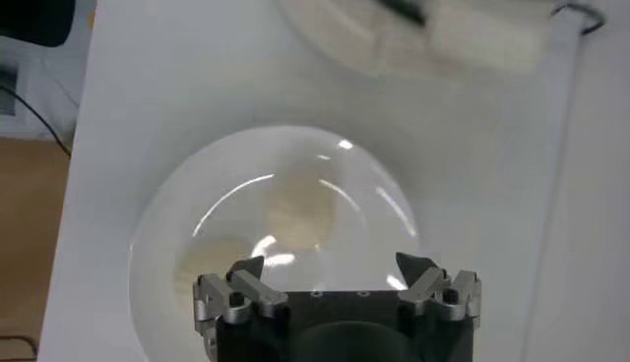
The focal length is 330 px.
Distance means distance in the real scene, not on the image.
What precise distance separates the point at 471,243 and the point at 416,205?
3.86 inches

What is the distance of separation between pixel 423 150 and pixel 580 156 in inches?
9.22

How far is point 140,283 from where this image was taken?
318mm

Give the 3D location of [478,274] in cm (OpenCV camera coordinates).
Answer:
(21.6, 12.1, 43.7)

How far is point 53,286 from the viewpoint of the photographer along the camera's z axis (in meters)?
0.310

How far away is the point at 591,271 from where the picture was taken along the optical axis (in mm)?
446

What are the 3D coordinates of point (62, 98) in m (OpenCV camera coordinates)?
(-0.591, -0.198, 0.746)

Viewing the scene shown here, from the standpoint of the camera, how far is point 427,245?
0.414m

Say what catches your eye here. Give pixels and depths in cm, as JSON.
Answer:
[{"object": "plate", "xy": [148, 246], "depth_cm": 31.8}, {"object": "baozi", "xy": [301, 208], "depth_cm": 36.5}]

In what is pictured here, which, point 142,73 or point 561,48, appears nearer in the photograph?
point 142,73

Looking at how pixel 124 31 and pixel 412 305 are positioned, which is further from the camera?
pixel 124 31

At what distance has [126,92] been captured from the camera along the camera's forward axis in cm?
31.9

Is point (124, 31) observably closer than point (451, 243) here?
Yes

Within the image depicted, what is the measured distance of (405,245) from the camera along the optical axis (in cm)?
38.1

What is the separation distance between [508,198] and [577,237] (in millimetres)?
108

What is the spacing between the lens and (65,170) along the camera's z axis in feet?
3.172

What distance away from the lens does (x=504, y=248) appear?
44.4 cm

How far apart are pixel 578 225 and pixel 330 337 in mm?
469
